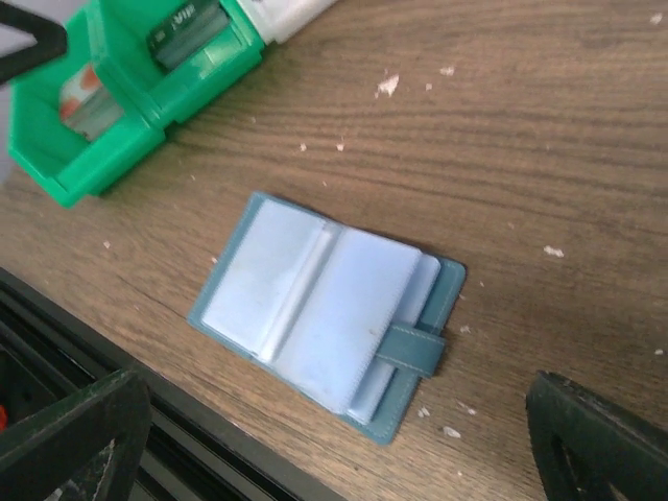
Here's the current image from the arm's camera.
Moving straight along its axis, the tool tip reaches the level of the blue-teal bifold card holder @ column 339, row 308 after 12.2cm.
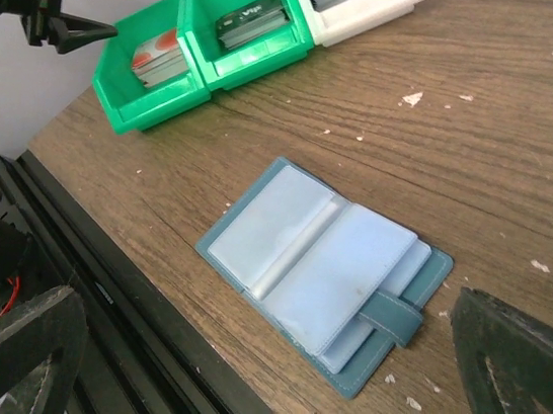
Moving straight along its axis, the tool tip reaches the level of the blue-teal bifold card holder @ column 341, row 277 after 12.2cm.
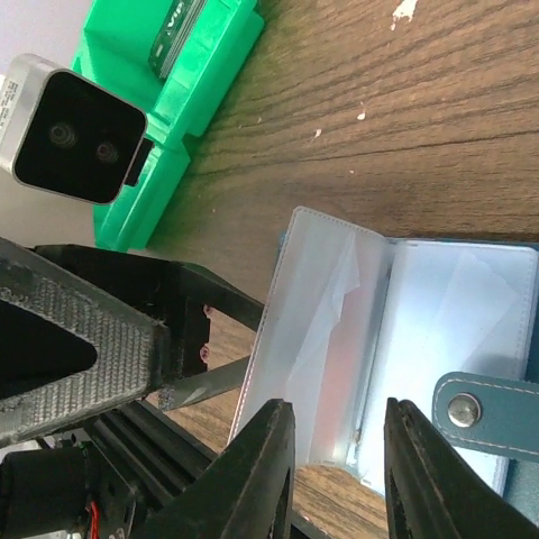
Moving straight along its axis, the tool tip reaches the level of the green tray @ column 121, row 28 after 37.7cm.
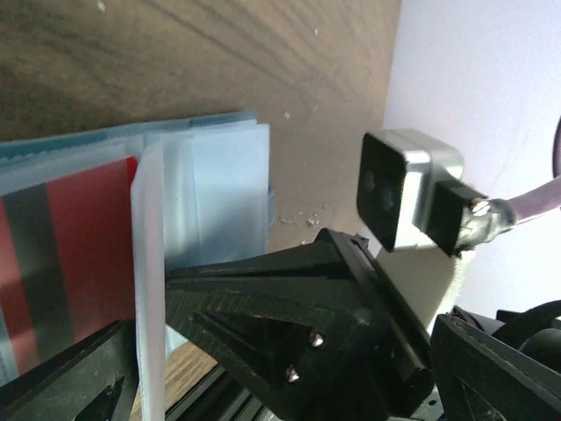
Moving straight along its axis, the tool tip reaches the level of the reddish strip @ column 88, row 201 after 1.9cm.
